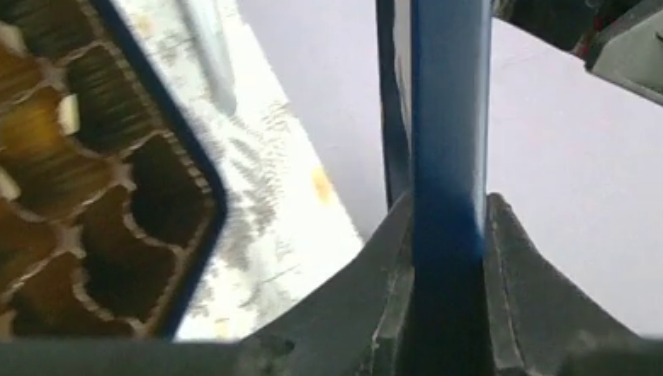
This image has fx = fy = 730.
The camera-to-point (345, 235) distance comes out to 0.66 m.
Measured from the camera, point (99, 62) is 0.30 m away.
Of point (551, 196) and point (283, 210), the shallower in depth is point (283, 210).
